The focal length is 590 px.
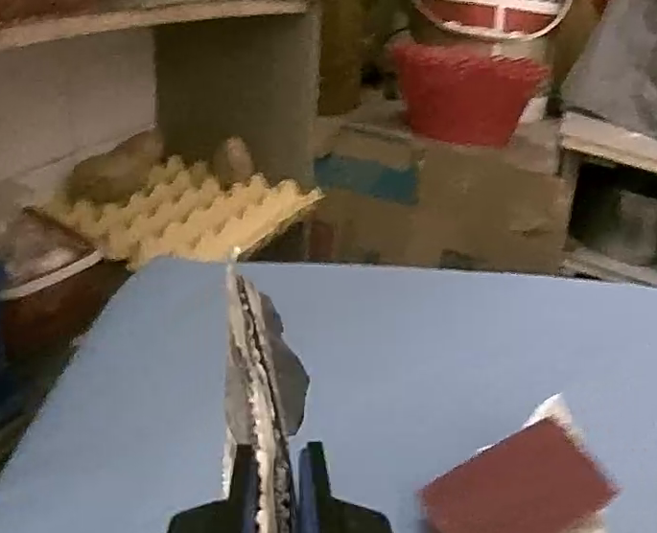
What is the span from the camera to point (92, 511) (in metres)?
0.267

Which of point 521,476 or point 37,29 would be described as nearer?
point 521,476

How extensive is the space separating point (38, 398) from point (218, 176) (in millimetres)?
443

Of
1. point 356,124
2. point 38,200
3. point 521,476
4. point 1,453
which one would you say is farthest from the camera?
point 356,124

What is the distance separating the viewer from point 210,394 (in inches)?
14.12

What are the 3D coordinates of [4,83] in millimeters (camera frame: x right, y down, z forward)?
(-380, -226, 607)

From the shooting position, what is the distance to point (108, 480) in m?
0.287

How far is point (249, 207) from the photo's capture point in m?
0.762

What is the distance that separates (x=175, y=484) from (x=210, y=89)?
67.6 centimetres

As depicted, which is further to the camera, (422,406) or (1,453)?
(1,453)

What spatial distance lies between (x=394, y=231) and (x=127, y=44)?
476 mm

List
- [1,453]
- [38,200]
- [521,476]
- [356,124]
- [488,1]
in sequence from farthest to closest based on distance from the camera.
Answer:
1. [488,1]
2. [356,124]
3. [38,200]
4. [1,453]
5. [521,476]

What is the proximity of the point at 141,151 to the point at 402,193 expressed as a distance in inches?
14.49

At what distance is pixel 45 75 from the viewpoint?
2.185 ft

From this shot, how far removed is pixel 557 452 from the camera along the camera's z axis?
0.863ft

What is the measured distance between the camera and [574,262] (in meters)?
0.900

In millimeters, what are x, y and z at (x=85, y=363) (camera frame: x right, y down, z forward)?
(-166, 66, 378)

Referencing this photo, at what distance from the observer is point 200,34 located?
2.664 ft

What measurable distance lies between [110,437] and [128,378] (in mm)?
58

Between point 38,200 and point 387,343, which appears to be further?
point 38,200

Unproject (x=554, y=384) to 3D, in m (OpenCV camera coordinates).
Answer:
(0.157, 0.079, 0.380)

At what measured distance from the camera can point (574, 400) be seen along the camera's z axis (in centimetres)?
36.7

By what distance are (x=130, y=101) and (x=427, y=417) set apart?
2.272 ft
